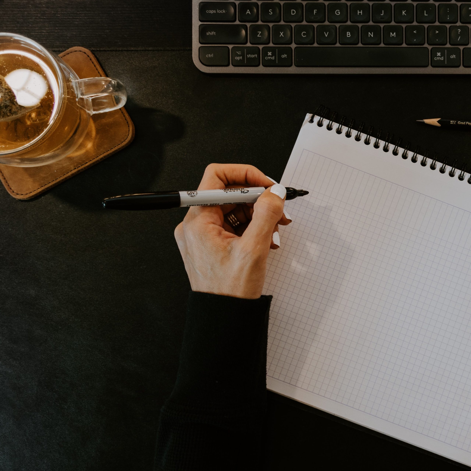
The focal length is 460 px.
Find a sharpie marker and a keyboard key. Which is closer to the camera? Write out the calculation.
Sharpie marker: pixel (192, 198), depth ~ 34.5 cm
Keyboard key: pixel (361, 57), depth ~ 39.8 cm
Compare the depths: 34.5 < 39.8
Closer to the camera: sharpie marker
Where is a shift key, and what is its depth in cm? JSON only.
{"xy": [223, 34], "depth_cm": 39.5}
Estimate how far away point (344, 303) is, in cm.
41.0
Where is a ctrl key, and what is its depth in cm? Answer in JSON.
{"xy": [214, 55], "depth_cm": 39.7}
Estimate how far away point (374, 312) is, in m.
0.410
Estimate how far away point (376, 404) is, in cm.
40.6
